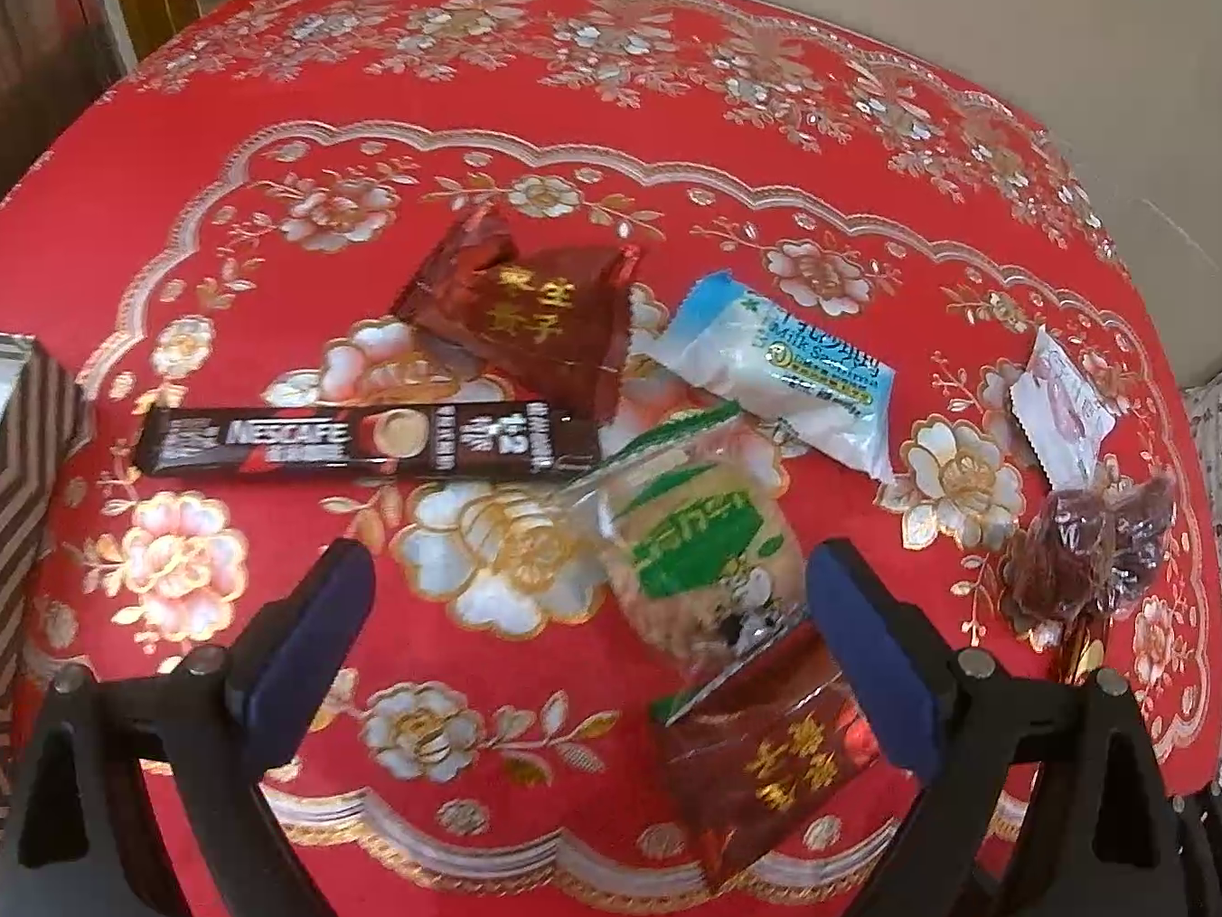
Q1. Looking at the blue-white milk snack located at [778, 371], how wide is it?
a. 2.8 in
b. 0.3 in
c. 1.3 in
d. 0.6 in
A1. c.

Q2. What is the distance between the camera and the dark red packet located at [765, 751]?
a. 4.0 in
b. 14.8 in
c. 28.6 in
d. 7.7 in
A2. a.

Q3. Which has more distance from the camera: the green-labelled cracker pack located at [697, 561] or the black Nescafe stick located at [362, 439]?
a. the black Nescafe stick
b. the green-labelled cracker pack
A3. a.

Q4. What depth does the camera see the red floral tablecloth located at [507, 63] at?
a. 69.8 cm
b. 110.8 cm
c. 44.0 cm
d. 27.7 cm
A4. d.

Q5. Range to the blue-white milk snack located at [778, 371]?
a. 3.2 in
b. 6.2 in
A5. b.

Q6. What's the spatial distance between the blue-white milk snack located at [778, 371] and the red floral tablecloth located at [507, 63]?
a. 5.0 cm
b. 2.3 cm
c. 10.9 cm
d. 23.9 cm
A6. d.

